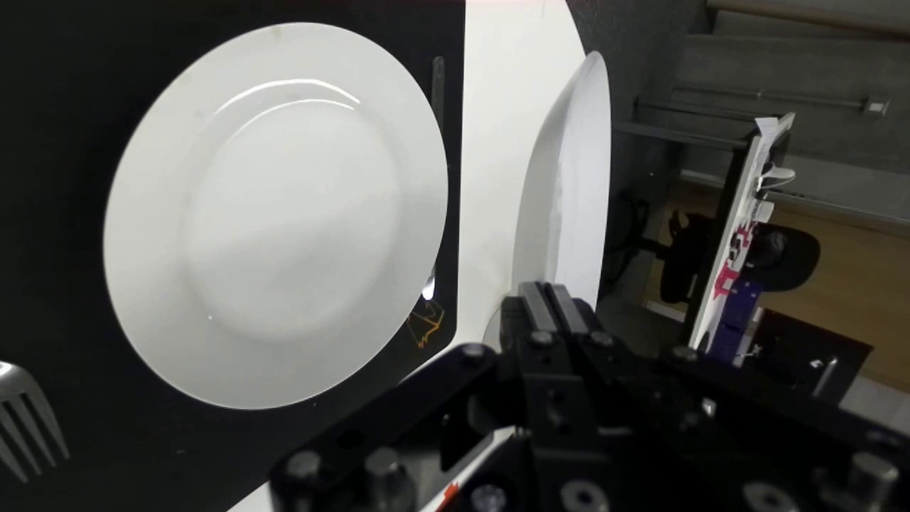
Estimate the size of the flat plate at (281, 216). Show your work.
True size ≈ 22.9 cm
Edge pixels: (186, 394), (364, 37)
Apparent size = √((364 − 186)² + (394 − 37)²) = 399 px
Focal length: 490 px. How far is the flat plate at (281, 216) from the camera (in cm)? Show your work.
Distance from the camera = focal length × true size / apparent size = 490 × 22.9 / 399 = 28.1 cm
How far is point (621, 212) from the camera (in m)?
2.97
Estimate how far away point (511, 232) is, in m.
0.55
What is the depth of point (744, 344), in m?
2.54
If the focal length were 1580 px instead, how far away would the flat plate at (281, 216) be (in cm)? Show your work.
Distance from the camera = focal length × true size / apparent size = 1580 × 22.9 / 399 = 90.7 cm
